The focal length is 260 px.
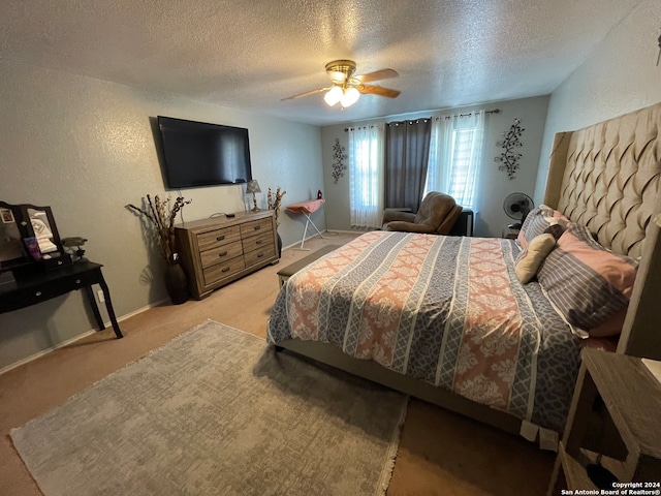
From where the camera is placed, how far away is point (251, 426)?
1.46 meters

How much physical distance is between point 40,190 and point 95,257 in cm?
65

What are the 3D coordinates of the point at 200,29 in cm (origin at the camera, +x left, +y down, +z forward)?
(76, -129, 155)

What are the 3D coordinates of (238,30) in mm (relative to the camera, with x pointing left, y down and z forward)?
(556, -1308, 1582)

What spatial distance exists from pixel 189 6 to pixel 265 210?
2698mm

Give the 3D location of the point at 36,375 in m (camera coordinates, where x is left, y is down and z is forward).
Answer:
(2.16, 0.94, 1.94)

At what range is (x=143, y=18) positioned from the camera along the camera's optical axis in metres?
1.41

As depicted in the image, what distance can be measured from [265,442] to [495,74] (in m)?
3.58

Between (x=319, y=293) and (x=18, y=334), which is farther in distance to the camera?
(x=18, y=334)

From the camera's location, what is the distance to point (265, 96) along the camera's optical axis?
302cm

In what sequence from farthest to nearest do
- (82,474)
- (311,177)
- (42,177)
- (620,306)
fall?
(311,177) → (42,177) → (82,474) → (620,306)

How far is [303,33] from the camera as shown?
164cm

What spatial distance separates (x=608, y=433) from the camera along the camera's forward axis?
2.92 feet

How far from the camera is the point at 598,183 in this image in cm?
170

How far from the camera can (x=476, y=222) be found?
4.32 meters

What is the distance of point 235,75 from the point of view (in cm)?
233

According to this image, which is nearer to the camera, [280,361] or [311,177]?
[280,361]

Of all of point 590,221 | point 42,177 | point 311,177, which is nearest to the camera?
point 590,221

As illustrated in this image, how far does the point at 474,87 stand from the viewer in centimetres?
300

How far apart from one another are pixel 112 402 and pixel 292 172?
3923mm

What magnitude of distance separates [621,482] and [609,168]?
169cm

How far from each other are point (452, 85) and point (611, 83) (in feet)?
4.65
